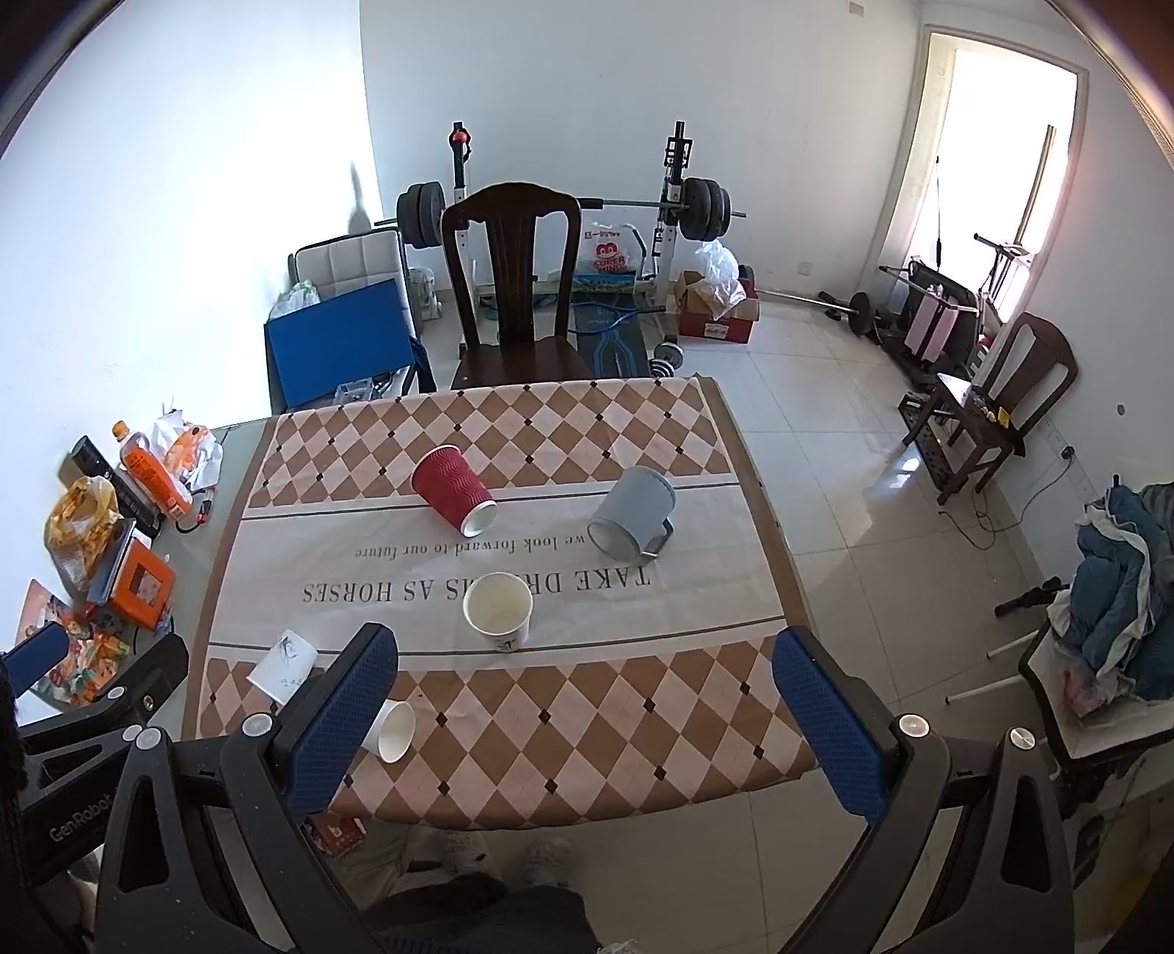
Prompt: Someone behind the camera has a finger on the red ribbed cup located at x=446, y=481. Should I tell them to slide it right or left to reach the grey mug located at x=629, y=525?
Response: right

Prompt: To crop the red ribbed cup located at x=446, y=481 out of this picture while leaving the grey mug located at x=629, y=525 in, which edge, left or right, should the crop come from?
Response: left

